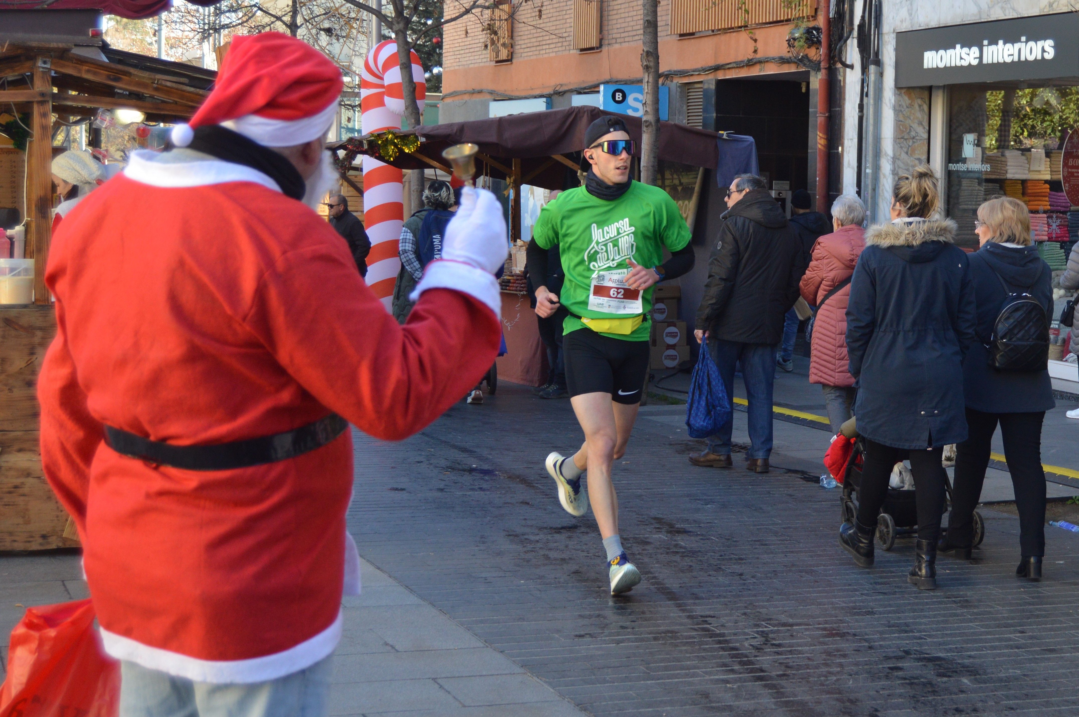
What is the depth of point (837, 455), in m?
6.20
